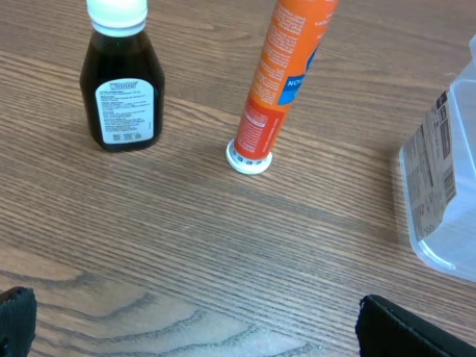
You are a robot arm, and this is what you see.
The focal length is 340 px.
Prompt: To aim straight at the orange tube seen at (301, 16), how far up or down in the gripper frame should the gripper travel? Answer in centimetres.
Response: up 7.5 centimetres

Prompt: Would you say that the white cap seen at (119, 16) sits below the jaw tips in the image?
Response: no

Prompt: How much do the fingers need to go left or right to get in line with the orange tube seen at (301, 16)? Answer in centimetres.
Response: right 4.9 centimetres

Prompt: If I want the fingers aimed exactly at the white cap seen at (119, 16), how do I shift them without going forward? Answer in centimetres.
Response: left 3.8 centimetres; up 7.6 centimetres

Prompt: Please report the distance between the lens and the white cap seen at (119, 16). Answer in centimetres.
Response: about 16.7 centimetres

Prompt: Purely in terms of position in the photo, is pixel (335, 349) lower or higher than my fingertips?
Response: lower

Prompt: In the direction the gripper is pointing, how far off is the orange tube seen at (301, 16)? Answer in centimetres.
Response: about 10.1 centimetres

